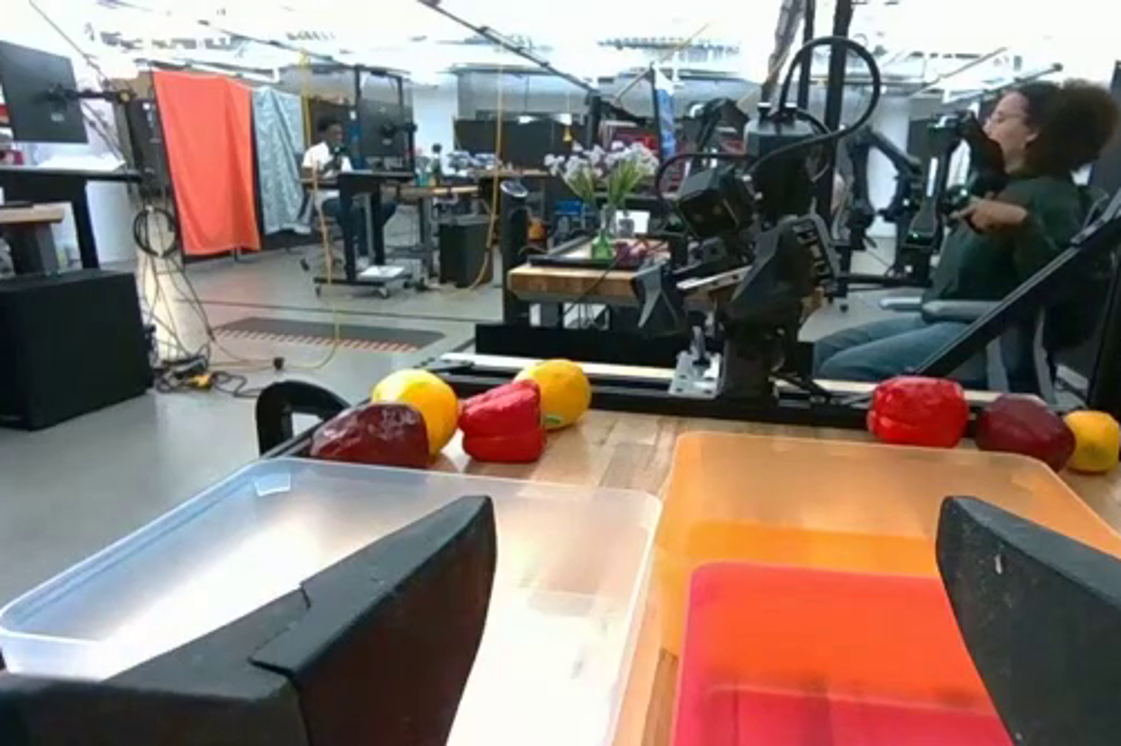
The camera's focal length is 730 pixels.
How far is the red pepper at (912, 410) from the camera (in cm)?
66.2
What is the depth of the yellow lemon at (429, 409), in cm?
60.1
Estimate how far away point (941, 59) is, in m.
4.450
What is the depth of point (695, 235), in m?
0.615
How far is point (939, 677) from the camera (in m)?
0.350
